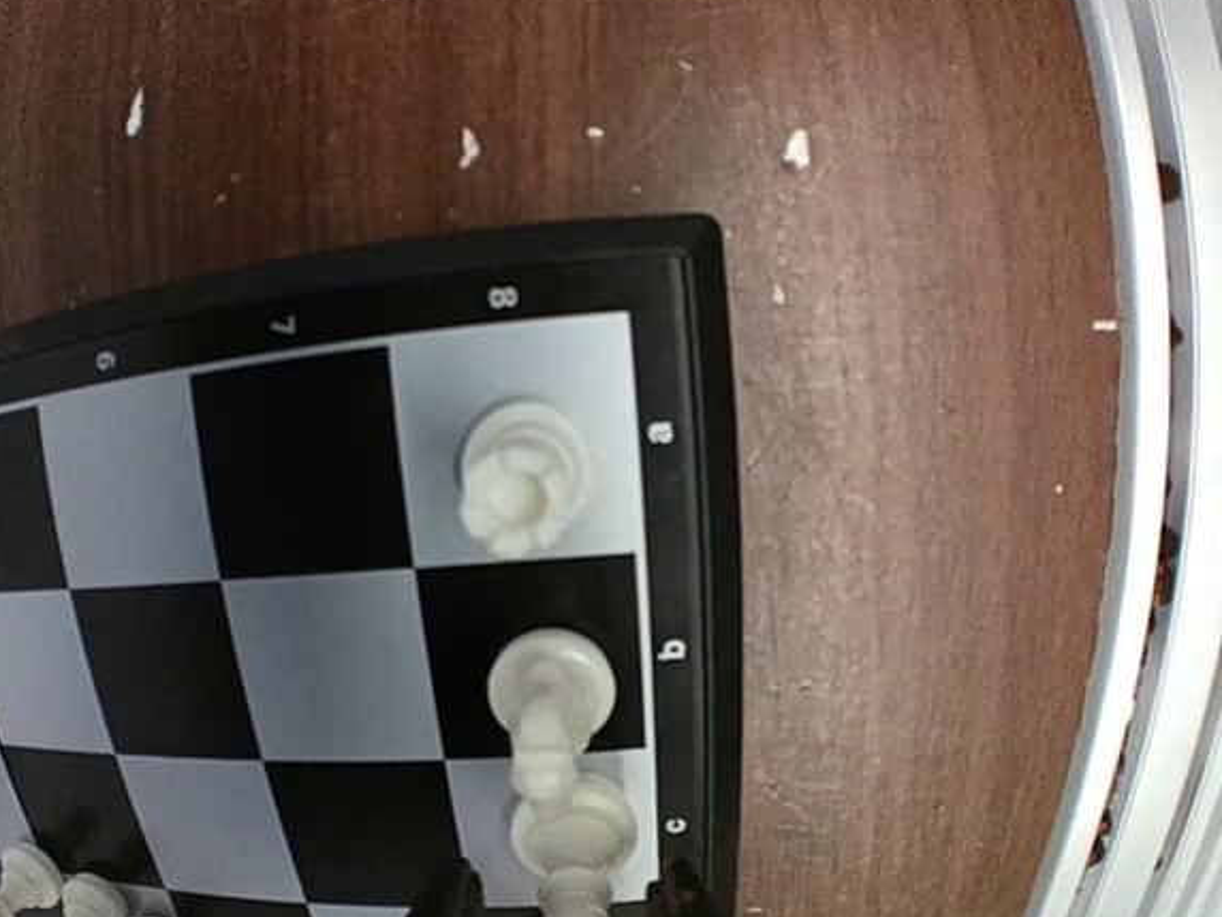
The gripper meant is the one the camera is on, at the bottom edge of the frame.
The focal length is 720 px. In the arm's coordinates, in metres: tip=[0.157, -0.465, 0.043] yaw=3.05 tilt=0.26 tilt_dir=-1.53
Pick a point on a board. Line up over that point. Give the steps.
Board: at (184, 620)
Going straight down, the gripper lands at: (565, 892)
Gap right in the image ≈ -0.061 m
Gap up in the image ≈ 0.034 m
Image right, in the arm's axes = (cos(yaw), sin(yaw)) = (cos(3.05), sin(3.05)) = (-0.996, 0.091)
Image up, in the arm's axes = (-sin(yaw), cos(yaw)) = (-0.091, -0.996)
Move = gap right · image right + gap up · image up = -0.061 · (-0.996, 0.091) + 0.034 · (-0.091, -0.996) = (0.058, -0.039) m
Goal = tip + move = (0.157, -0.465) + (0.058, -0.039) = (0.215, -0.504) m
Distance to move = √(0.058² + (-0.039)²) = 0.070 m
Lined up before the move (within 0.02 m)? 0.070 ≥ 0.02, so no
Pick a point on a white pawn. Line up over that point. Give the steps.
White pawn: at (95, 905)
Going straight down, the gripper lands at: (565, 892)
Gap right in the image ≈ -0.096 m
Gap up in the image ≈ -0.029 m
Image right, in the arm's axes = (cos(yaw), sin(yaw)) = (cos(3.05), sin(3.05)) = (-0.996, 0.091)
Image up, in the arm's axes = (-sin(yaw), cos(yaw)) = (-0.091, -0.996)
Move = gap right · image right + gap up · image up = -0.096 · (-0.996, 0.091) + (-0.029) · (-0.091, -0.996) = (0.098, 0.020) m
Goal = tip + move = (0.157, -0.465) + (0.098, 0.020) = (0.255, -0.445) m
Distance to move = √(0.098² + 0.020²) = 0.100 m
Lined up before the move (within 0.02 m)? 0.100 ≥ 0.02, so no
